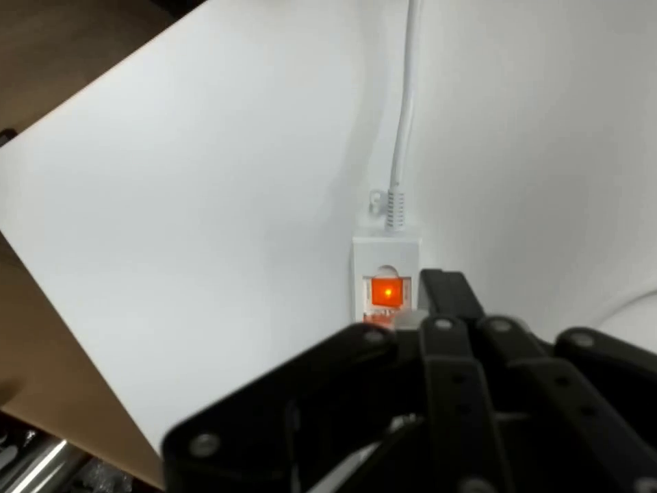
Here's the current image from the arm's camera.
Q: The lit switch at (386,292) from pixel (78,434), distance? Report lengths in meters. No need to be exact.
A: 0.65m
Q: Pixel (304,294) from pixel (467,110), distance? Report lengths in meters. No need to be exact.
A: 0.18m
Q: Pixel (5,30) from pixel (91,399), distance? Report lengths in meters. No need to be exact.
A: 0.86m
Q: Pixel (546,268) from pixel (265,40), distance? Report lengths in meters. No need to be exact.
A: 0.25m
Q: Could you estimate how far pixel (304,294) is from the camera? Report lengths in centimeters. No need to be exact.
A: 39cm
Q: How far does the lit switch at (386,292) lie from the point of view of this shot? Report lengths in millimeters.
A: 338mm
